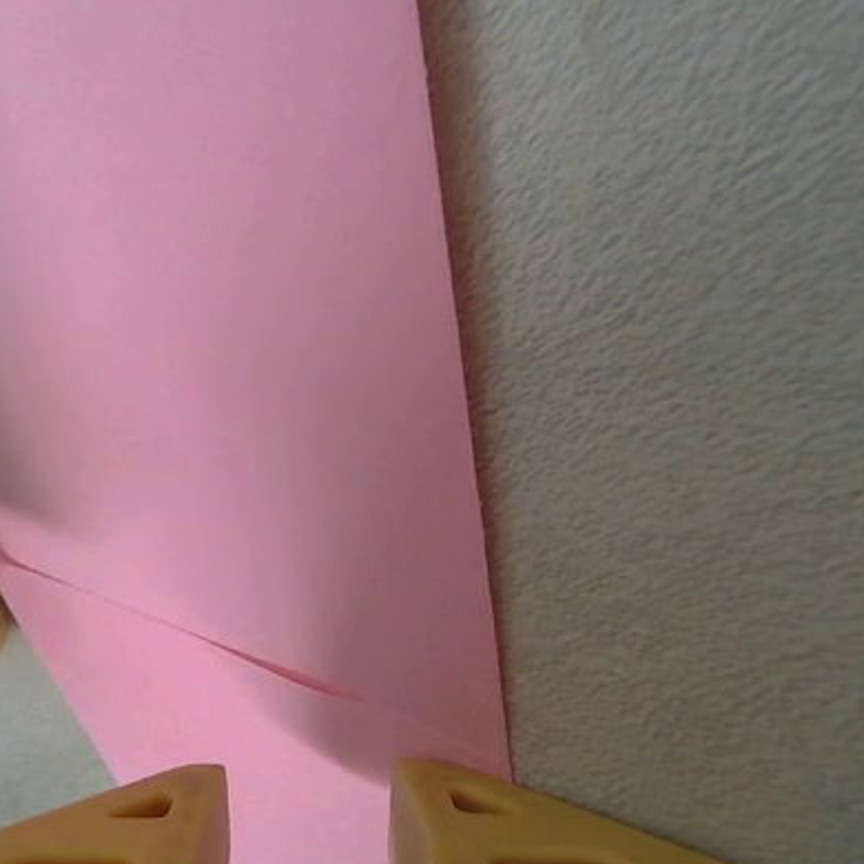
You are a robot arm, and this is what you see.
Query: Figure out whether the paper at pixel (156, 167) lies left or right of the hand.
Result: Left.
Query: How far must the jaws travel forward to reach the level of the paper at pixel (156, 167)? [cm]
Result: 2.4 cm.
